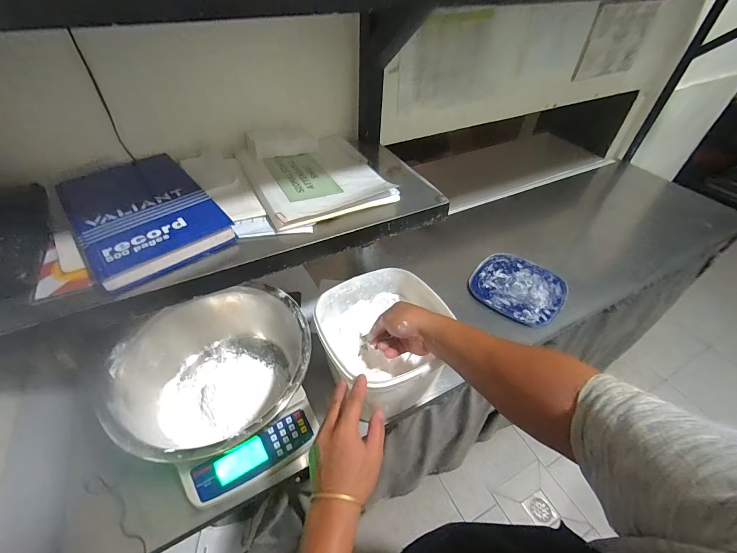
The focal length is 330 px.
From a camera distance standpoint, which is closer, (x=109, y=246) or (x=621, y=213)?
(x=109, y=246)

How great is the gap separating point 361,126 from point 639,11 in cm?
90.3

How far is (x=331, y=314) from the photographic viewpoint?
63.9 centimetres

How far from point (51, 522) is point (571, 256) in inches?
74.98

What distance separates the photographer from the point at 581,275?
5.311 feet

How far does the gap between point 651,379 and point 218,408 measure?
1744 millimetres

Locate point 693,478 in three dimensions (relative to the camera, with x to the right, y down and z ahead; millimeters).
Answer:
(210, 131, 214)

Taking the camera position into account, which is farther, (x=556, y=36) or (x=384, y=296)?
(x=556, y=36)

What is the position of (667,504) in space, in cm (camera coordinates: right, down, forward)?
(19.9, 15.2, 22.0)

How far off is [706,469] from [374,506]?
114.1 centimetres

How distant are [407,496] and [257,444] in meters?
0.851

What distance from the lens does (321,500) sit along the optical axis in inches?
14.90

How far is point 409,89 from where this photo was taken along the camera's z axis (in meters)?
0.788

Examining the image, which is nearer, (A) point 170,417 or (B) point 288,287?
(A) point 170,417

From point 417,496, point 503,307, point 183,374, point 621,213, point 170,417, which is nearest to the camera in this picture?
point 170,417

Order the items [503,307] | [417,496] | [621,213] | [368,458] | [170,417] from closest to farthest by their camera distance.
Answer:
1. [368,458]
2. [170,417]
3. [503,307]
4. [417,496]
5. [621,213]

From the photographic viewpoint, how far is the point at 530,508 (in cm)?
120.9

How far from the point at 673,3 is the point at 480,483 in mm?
1651

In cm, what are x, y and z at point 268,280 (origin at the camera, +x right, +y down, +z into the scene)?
(-25.9, 1.1, 85.6)

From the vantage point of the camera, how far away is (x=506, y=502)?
3.974 ft

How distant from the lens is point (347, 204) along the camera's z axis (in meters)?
0.561

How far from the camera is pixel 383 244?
0.953 metres

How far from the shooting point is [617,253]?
4.701 feet
